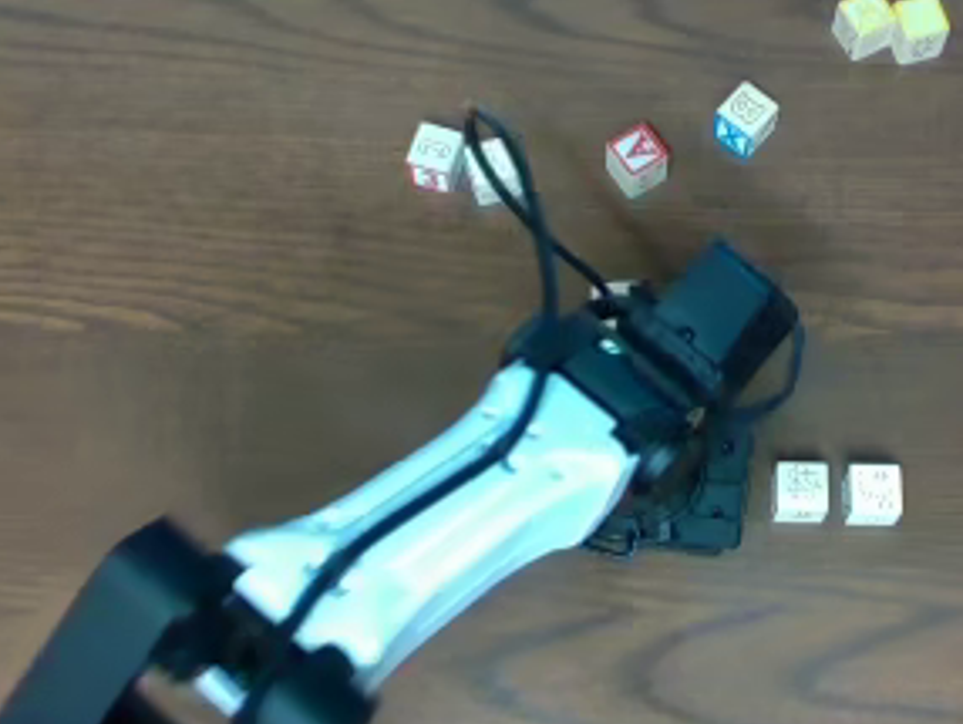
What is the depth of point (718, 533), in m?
0.775
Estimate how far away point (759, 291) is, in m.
0.674
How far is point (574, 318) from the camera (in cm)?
63.0
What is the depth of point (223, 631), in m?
0.479
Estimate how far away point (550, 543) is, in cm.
58.9
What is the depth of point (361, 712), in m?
0.446
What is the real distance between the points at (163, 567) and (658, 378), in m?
0.236
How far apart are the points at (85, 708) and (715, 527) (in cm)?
38.4
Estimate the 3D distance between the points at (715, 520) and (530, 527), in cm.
23.9
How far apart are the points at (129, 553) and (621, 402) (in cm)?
21.4
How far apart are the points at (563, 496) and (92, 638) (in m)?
0.178
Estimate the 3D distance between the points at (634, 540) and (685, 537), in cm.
2.8
